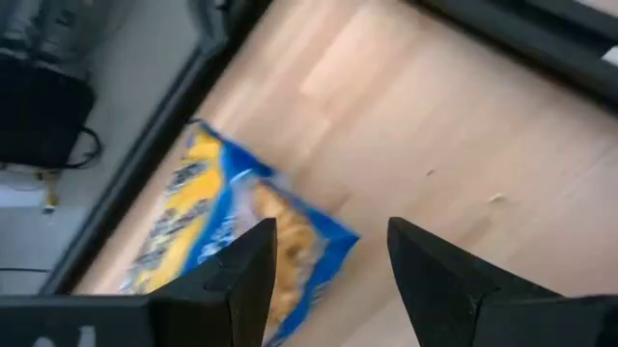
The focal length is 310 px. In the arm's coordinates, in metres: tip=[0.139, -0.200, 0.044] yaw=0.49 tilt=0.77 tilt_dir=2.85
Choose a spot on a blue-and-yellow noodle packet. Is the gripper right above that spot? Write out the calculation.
Blue-and-yellow noodle packet: at (226, 192)
Where the gripper would land: (395, 226)
Error right in the picture ≈ -0.065 m
Error up in the picture ≈ 0.016 m
Picture right, in the arm's axes = (cos(yaw), sin(yaw)) = (cos(0.49), sin(0.49)) = (0.882, 0.471)
Picture up, in the arm's axes = (-sin(yaw), cos(yaw)) = (-0.471, 0.882)
Move = error right × picture right + error up × picture up = -0.065 × (0.882, 0.471) + 0.016 × (-0.471, 0.882) = (-0.065, -0.017) m
New position = tip + move = (0.139, -0.200) + (-0.065, -0.017) = (0.074, -0.217) m
Distance to move = √((-0.065)² + (-0.017)²) = 0.067 m
Lined up (within 0.02 m)? 0.067 ≥ 0.02, so no
